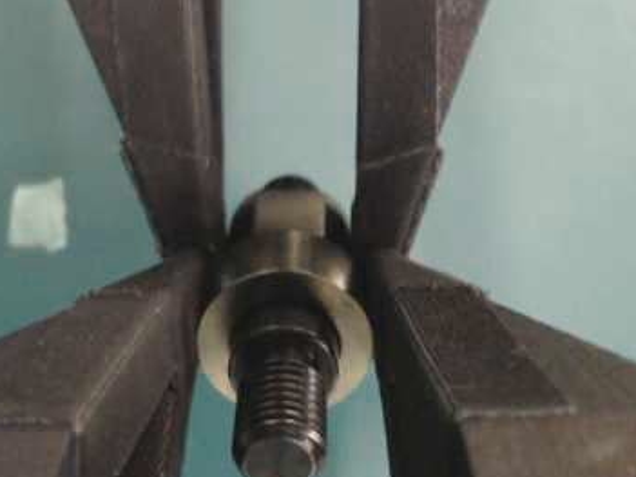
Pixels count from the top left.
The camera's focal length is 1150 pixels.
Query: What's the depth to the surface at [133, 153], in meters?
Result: 0.152
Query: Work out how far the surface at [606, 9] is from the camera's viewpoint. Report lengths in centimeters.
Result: 28.1
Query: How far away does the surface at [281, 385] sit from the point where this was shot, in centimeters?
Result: 15.5
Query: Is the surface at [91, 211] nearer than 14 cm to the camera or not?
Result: No.
